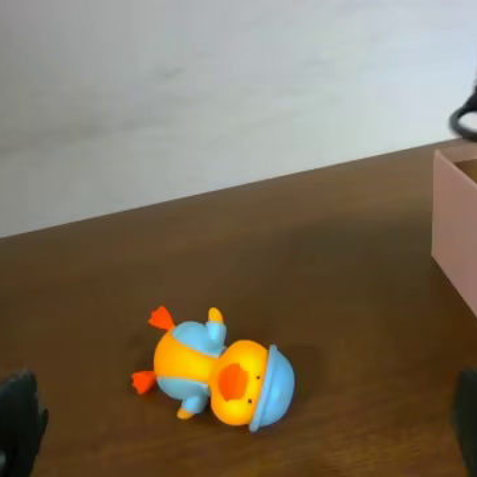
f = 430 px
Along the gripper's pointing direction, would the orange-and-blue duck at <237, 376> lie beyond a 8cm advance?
yes
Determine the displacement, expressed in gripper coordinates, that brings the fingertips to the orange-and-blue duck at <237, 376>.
left 0.9cm, then down 12.4cm, then forward 13.3cm
